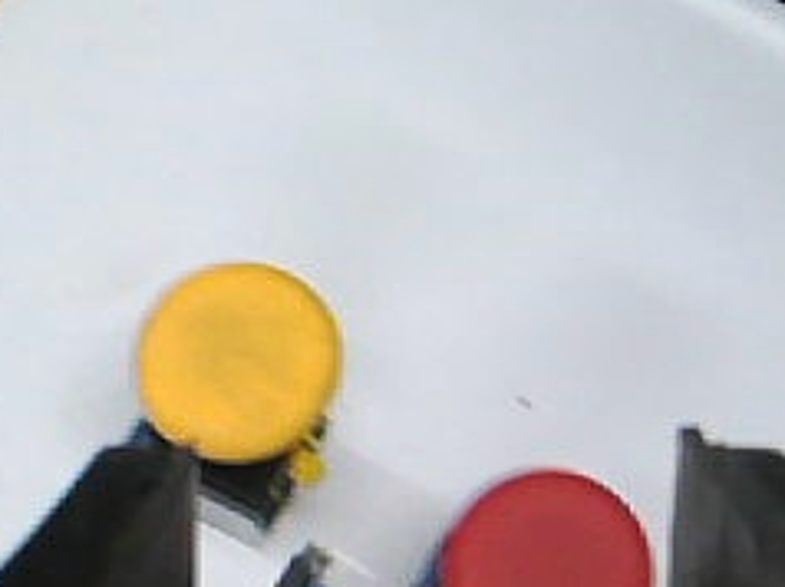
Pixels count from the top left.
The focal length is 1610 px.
1. If the aim is to nudge the red button @ (545, 562) so it ends up further from the yellow button @ (239, 347), should the gripper contact the red button @ (545, 562) on its left or right side from the camera's perspective?
left
2. If I put my fingers on the left side of the red button @ (545, 562), from the camera's view, are they between the red button @ (545, 562) and the yellow button @ (239, 347)?
yes
3. If each object's y is its pixel distance from the top edge of the image, which is nearer zero, the red button @ (545, 562) or the yellow button @ (239, 347)?
the yellow button
